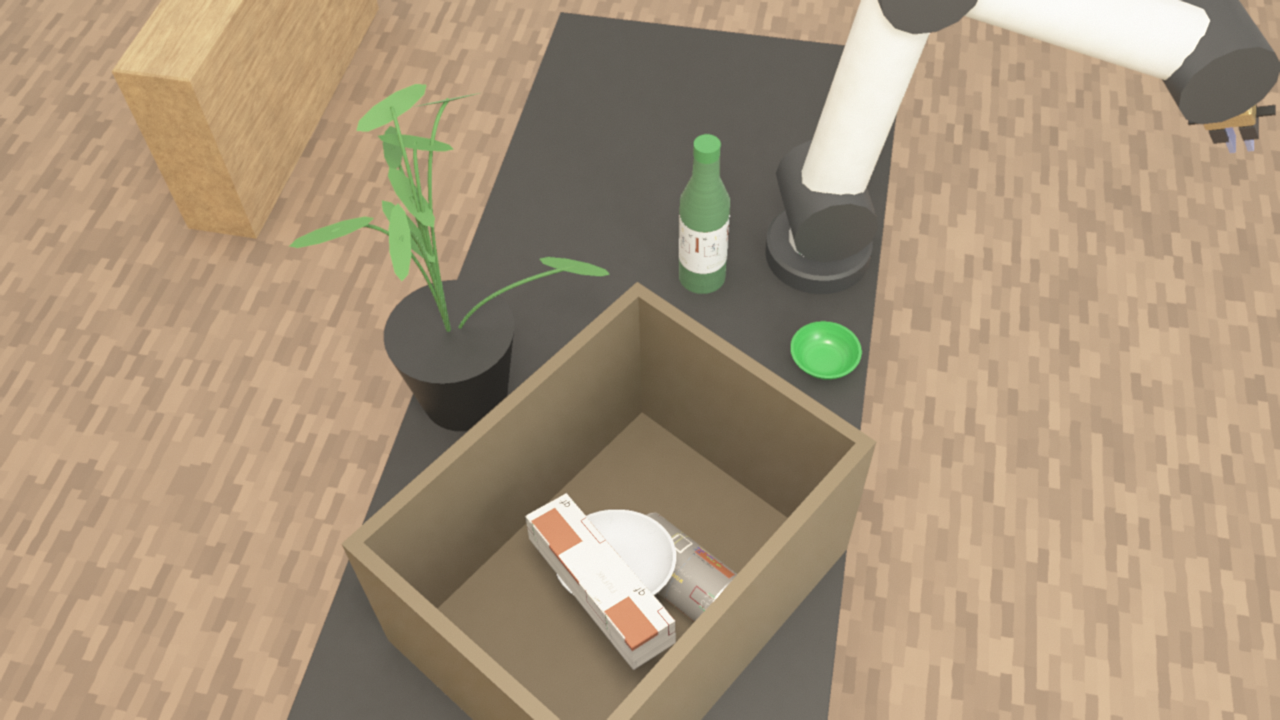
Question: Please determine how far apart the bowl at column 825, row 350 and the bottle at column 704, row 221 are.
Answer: 0.7 feet

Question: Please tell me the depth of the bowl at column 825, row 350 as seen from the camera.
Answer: 4.7 feet

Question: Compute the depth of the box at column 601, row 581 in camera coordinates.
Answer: 3.6 feet

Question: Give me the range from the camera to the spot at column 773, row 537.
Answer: 3.4 feet

